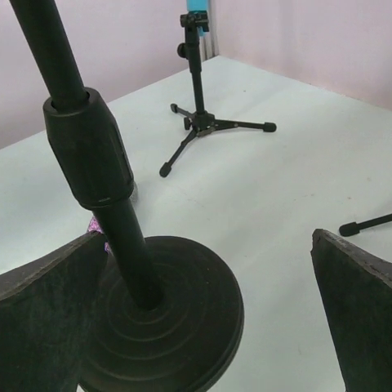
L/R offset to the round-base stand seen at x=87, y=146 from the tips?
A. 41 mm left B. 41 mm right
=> A. 41 mm left
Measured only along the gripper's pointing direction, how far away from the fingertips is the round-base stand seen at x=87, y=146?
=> 9 mm
